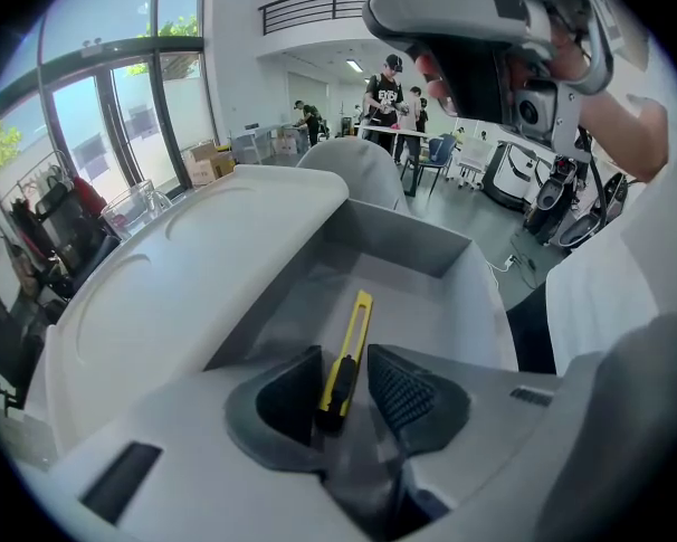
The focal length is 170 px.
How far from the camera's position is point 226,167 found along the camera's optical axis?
205.0 cm

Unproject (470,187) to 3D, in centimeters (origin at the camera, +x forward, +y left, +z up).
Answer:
(237.1, -239.1, 150.8)

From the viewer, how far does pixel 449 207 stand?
5.682 feet

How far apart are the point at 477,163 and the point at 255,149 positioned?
375.3 centimetres

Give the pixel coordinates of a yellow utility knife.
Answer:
(354, 339)

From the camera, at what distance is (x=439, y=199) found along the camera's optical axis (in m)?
1.85

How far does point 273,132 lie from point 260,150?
685mm

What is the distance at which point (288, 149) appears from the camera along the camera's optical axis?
3376 millimetres

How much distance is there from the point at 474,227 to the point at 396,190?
172.7 centimetres

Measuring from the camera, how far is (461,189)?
7.376 feet

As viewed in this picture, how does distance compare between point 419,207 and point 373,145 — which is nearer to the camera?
point 373,145

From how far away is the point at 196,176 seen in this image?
2020mm

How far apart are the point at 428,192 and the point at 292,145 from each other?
3262mm

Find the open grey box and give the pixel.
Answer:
[432,249]

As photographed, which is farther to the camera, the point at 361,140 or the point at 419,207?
the point at 419,207

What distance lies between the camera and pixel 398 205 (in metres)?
0.39

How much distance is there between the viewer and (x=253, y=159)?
2.75 metres

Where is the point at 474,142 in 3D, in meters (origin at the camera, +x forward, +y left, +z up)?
(1.847, -2.190, 2.074)
